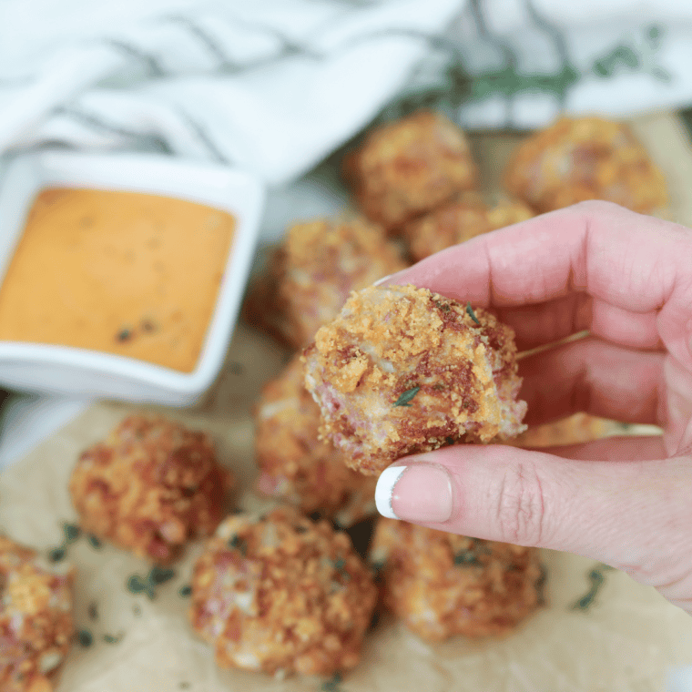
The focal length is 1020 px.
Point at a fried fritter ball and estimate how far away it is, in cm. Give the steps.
Pixel: (412, 375)
Edge pixels: (306, 377), (515, 375)
Span in pixels = sqrt((515 - 306)**2 + (377 - 375)**2) = 209 px
Real span ~ 4.2 cm
Depth = focal length * real span / span in pixels = 1020 * 4.2 / 209 = 20.5 cm
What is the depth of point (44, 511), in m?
0.298
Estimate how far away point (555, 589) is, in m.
0.281
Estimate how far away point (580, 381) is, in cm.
27.3
